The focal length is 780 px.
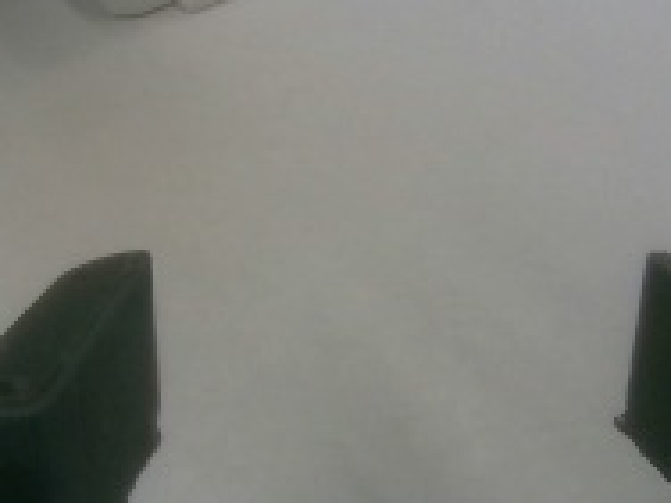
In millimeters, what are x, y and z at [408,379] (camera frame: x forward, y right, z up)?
(183, 17, -30)

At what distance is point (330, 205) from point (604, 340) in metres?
0.08

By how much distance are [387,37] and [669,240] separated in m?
0.11

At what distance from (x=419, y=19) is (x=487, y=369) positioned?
5.27 inches

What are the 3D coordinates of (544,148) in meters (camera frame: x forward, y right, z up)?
(0.226, 0.061, 0.030)

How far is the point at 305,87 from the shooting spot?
9.69 inches

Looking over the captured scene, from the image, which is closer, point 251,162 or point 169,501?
point 169,501

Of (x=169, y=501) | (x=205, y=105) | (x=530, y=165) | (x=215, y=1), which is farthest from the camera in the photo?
(x=215, y=1)

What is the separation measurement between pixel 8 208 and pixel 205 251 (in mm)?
61

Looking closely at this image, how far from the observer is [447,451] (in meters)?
0.17

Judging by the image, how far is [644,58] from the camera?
9.76 inches

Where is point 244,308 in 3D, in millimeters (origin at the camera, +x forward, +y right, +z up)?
(198, -23, -14)

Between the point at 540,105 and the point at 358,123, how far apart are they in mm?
56

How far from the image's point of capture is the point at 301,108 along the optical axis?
24.0cm

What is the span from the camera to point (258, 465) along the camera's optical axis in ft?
0.57

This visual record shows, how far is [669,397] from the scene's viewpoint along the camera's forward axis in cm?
9.4

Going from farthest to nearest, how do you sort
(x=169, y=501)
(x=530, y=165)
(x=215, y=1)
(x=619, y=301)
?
(x=215, y=1) > (x=530, y=165) > (x=619, y=301) > (x=169, y=501)

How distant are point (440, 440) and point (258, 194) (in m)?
0.09

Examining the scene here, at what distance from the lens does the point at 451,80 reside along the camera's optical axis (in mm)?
246

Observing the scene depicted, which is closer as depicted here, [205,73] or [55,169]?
[55,169]

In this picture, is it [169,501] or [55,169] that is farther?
[55,169]

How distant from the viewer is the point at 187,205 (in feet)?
0.72

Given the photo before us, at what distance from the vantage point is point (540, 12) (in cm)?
26.4
